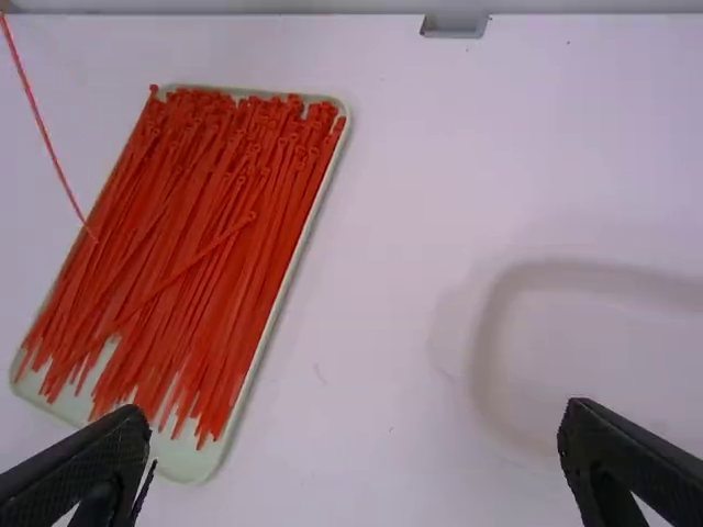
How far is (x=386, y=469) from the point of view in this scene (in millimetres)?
311

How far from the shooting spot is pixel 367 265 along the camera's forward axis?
0.37 m

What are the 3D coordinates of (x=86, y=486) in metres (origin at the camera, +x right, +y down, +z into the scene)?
(-0.046, 0.038, 0.074)

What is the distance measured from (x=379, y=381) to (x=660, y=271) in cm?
20.6

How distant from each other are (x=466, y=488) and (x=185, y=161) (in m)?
0.41

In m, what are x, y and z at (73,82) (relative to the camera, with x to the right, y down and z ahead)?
(-0.381, -0.253, 0.580)

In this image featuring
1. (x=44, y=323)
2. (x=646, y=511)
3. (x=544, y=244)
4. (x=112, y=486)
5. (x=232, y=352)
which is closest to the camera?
(x=112, y=486)

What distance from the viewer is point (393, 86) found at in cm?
42.5

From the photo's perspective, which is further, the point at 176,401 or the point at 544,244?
the point at 176,401

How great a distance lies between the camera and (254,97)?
457 mm

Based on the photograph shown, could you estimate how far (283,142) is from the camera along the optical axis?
0.42 metres

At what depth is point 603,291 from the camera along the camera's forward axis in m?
0.30

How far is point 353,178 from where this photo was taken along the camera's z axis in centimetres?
40.2

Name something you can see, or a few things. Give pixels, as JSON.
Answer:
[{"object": "cable tie", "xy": [38, 122]}]

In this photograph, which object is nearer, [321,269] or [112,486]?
[112,486]

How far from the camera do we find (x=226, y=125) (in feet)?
1.50

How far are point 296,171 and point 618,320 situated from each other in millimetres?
294

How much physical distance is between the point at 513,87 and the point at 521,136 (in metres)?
0.05
